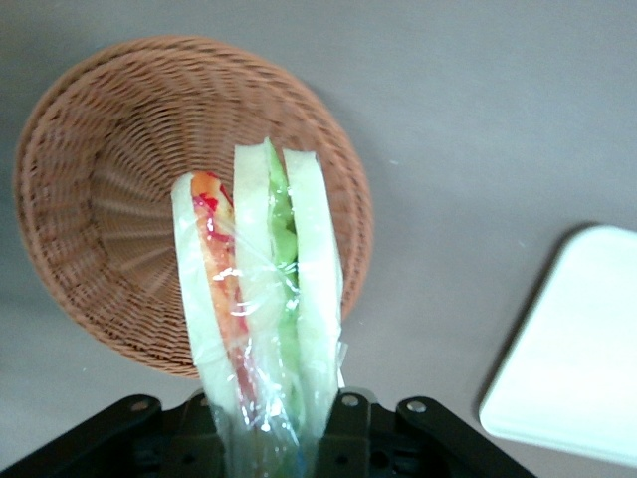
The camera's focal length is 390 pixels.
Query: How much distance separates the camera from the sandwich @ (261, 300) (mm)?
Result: Approx. 111 mm.
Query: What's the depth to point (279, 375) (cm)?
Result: Approx. 10.6 cm.
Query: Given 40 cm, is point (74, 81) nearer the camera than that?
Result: Yes.
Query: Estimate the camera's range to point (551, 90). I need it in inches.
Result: Approx. 12.7 in.
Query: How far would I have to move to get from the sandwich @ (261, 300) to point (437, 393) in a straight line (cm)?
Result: Approx. 39.7 cm.
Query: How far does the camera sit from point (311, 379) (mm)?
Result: Approx. 108 mm.
